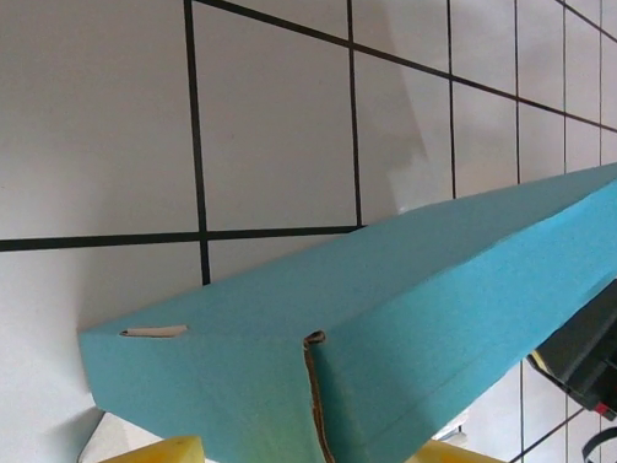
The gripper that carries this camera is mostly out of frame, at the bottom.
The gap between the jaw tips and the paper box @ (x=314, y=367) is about 2.7 centimetres.
